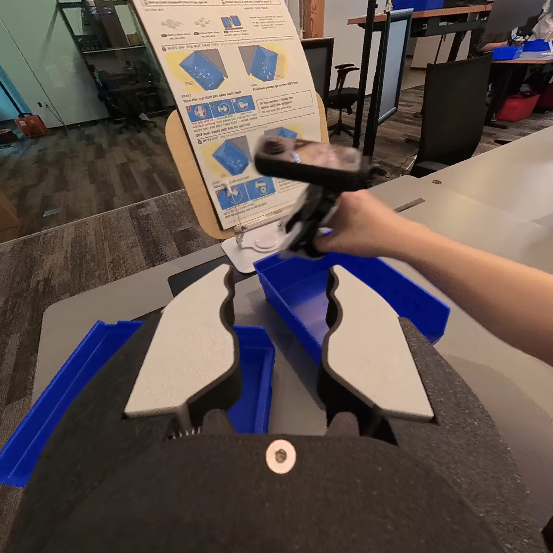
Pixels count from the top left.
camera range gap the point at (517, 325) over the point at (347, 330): 13.9 centimetres
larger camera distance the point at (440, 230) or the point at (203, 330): the point at (440, 230)
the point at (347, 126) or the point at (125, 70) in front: the point at (347, 126)
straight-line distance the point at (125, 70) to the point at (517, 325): 668.8 centimetres
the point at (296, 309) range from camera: 53.1 centimetres
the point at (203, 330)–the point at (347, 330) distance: 4.9 centimetres
